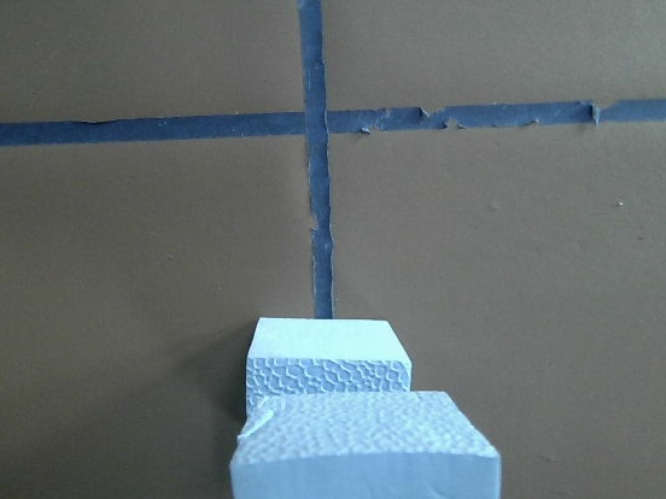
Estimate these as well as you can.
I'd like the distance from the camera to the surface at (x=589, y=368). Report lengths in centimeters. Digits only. 27.2
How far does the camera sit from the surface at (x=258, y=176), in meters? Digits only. 0.252
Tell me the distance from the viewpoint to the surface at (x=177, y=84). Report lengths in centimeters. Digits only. 24.5
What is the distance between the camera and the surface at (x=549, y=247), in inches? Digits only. 10.4
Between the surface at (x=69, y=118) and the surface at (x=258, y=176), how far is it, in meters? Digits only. 0.085
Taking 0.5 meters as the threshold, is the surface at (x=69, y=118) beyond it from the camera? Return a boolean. False
